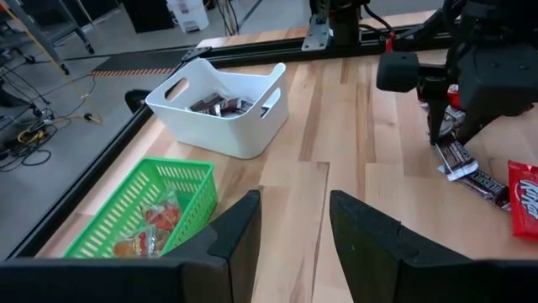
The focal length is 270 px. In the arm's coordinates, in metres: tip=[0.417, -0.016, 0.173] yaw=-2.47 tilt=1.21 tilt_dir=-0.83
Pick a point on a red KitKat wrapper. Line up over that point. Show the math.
Red KitKat wrapper: pixel (522, 172)
Spot straight below the gripper: below the image
Offset right in the image ~ 0.213 m
Offset up in the image ~ 0.119 m
Image right, in the arm's axes = (cos(yaw), sin(yaw)) = (cos(-2.47), sin(-2.47)) = (-0.783, -0.622)
Image up, in the arm's axes = (-sin(yaw), cos(yaw)) = (0.622, -0.783)
Move = offset right * image right + offset up * image up = 0.213 * (-0.783, -0.622) + 0.119 * (0.622, -0.783) = (-0.093, -0.226) m
Target = tip + move = (0.417, -0.016) + (-0.093, -0.226) = (0.324, -0.242) m
Length of the move = sqrt((-0.093)**2 + (-0.226)**2) = 0.244 m
Lined up before the move (within 0.02 m)? 0.244 >= 0.02, so no
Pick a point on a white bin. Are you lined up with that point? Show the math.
White bin: pixel (238, 135)
Spot straight below the gripper: below the image
Offset right in the image ~ -0.077 m
Offset up in the image ~ 0.210 m
Image right, in the arm's axes = (cos(yaw), sin(yaw)) = (cos(-2.47), sin(-2.47)) = (-0.783, -0.622)
Image up, in the arm's axes = (-sin(yaw), cos(yaw)) = (0.622, -0.783)
Move = offset right * image right + offset up * image up = -0.077 * (-0.783, -0.622) + 0.210 * (0.622, -0.783) = (0.191, -0.117) m
Target = tip + move = (0.417, -0.016) + (0.191, -0.117) = (0.608, -0.133) m
Length of the move = sqrt(0.191**2 + (-0.117)**2) = 0.224 m
Lined up (within 0.02 m)? 0.224 >= 0.02, so no
